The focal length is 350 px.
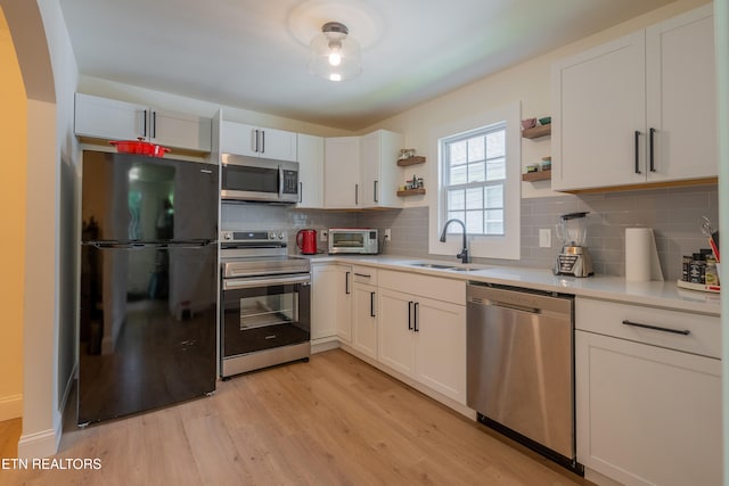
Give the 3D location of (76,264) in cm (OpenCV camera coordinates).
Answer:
(-215, 16, 258)

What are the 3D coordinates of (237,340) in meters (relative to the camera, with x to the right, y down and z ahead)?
(-1.01, 0.78, 2.76)

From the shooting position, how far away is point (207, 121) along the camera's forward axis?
305 cm

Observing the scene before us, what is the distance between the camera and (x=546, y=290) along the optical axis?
1752 millimetres

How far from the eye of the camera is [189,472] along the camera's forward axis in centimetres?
170

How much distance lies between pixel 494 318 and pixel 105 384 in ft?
7.77

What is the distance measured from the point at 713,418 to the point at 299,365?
2.58 metres

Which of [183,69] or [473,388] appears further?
[183,69]

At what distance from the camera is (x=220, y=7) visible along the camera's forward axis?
1930mm

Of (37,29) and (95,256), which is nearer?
(37,29)

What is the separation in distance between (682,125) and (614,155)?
280 mm

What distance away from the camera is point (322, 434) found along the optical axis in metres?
2.02

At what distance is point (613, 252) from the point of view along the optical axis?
2.07 meters

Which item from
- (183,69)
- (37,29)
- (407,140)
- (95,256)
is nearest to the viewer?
(37,29)

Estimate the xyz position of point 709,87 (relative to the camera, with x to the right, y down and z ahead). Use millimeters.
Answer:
(1507, -683, 1513)

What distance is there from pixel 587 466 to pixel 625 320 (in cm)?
73

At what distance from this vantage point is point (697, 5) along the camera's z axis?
181 centimetres

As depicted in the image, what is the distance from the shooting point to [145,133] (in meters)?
2.76

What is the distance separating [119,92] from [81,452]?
104 inches

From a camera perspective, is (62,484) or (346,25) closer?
(62,484)

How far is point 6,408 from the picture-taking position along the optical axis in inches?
85.2

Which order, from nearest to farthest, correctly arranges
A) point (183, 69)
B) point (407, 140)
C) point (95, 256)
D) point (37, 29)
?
point (37, 29) → point (95, 256) → point (183, 69) → point (407, 140)

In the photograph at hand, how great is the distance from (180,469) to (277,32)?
251 centimetres
